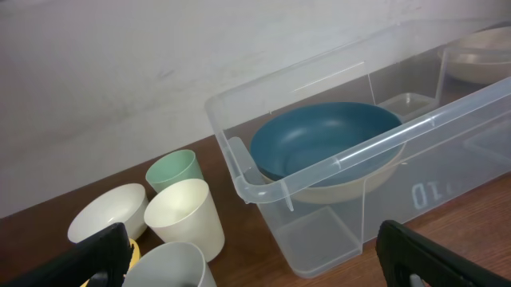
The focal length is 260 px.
sideways offset of the cream bowl seen at (120, 206) from fingertips (inches; positive means right):
-9.2
the blue bowl seen at (316, 131) offset left or right of the fingertips (inches; positive means right):
+3.9
TCP advance needed to reach the blue bowl seen at (316, 131) (inches):
12.8
